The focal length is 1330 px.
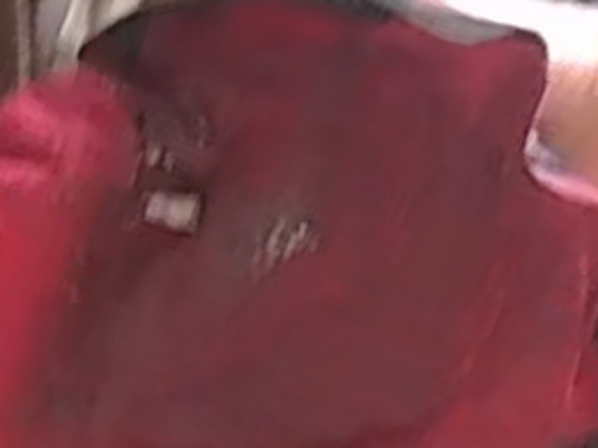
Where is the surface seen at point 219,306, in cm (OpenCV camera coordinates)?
(-2.0, 2.1, 34.2)

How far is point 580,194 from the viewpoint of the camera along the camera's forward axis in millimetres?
325

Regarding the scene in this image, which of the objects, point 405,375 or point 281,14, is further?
point 405,375

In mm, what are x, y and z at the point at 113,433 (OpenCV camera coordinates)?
(-49, 56, 351)

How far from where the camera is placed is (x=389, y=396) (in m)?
0.354

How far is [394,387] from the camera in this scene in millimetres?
353

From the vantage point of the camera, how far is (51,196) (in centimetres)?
31.4

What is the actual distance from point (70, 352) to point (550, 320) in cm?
12.0

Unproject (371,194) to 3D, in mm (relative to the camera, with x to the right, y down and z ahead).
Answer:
(17, -7, 339)

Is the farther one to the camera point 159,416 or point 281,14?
point 159,416

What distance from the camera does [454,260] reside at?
343 millimetres

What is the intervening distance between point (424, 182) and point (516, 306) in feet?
0.129

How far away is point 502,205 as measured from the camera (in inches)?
13.28

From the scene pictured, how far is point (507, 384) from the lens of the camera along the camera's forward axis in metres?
0.350

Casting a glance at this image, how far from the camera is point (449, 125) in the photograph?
13.00 inches

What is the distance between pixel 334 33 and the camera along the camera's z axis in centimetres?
31.6

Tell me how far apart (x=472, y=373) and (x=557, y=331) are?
0.023 meters

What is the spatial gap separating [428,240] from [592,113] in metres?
0.072

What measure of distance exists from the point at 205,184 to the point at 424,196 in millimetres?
53

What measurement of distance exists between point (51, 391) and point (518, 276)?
0.396 feet
